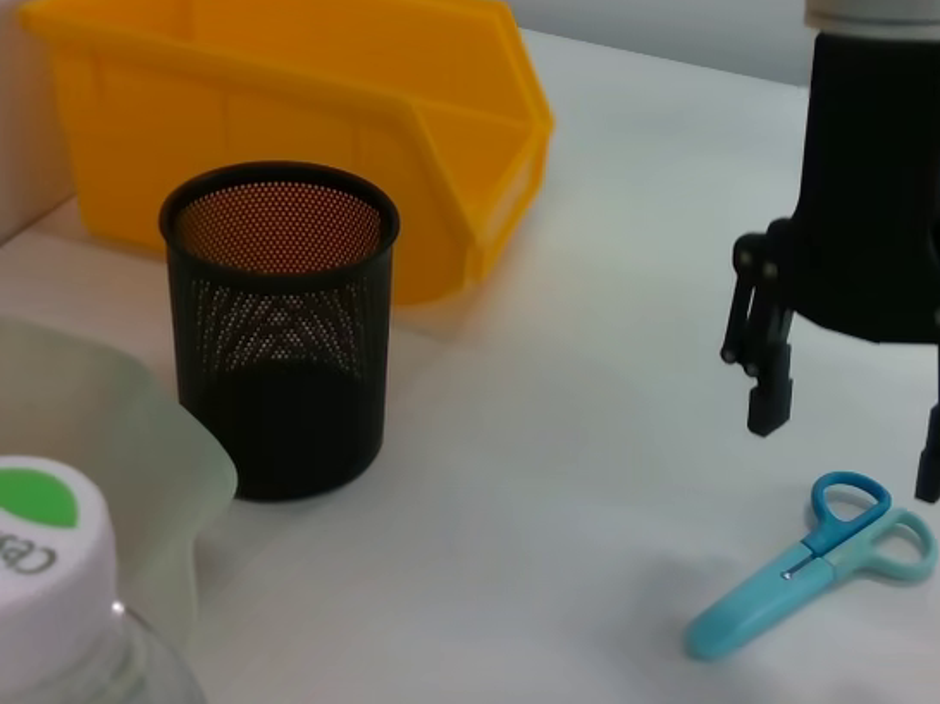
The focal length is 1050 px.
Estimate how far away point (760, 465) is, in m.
0.449
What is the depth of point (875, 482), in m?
0.437
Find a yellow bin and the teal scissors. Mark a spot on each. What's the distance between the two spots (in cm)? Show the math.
Yellow bin: at (293, 85), depth ≈ 44.4 cm
Teal scissors: at (808, 568), depth ≈ 39.4 cm
Difference across the image ≈ 27.9 cm
Depth difference = 44.4 - 39.4 = 5.0 cm
Distance = √(difference across the image² + depth difference²) = √(27.9² + 5.0²) = 28.3 cm
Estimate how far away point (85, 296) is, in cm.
49.4
